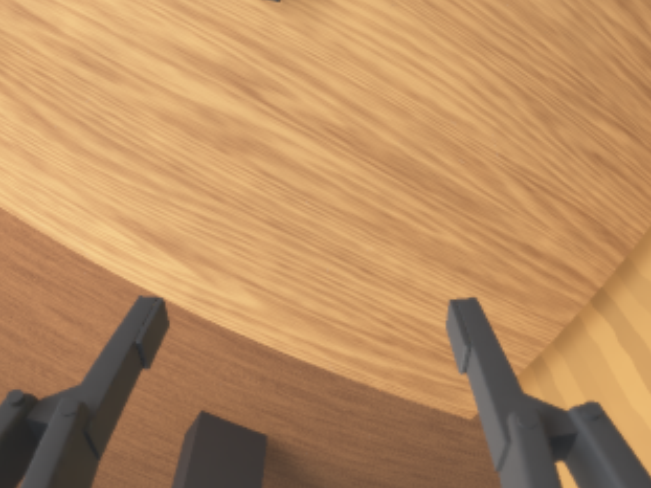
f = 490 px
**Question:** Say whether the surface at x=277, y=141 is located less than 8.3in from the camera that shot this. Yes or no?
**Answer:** no

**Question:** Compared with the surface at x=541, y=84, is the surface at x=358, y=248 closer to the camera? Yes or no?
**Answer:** no

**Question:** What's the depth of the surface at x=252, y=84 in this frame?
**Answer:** 14.6in

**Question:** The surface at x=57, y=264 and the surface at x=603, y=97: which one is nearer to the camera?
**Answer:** the surface at x=603, y=97

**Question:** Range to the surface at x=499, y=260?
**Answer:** 18.1in

